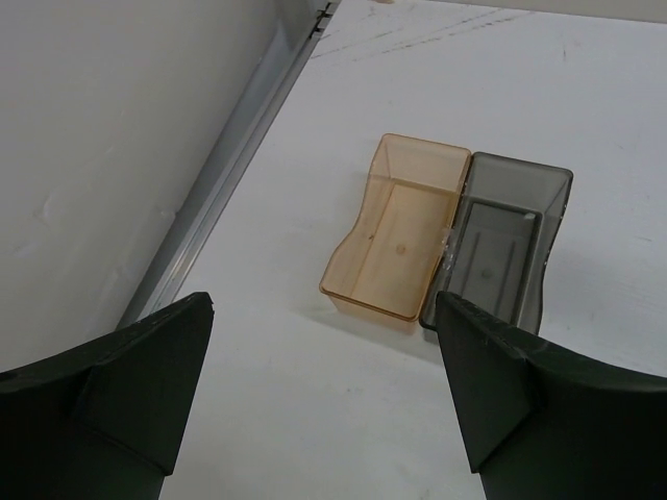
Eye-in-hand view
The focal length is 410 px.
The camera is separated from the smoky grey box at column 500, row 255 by 37.0 centimetres.
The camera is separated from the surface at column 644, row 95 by 41.3 centimetres.
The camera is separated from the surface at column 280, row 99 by 50.5 centimetres.
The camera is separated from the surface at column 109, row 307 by 45.5 centimetres.
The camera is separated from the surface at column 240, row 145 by 49.4 centimetres.
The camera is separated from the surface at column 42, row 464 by 6.7 centimetres.
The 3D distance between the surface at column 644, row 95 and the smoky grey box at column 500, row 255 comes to 23.7 centimetres.
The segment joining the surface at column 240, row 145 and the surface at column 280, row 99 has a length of 7.8 centimetres.
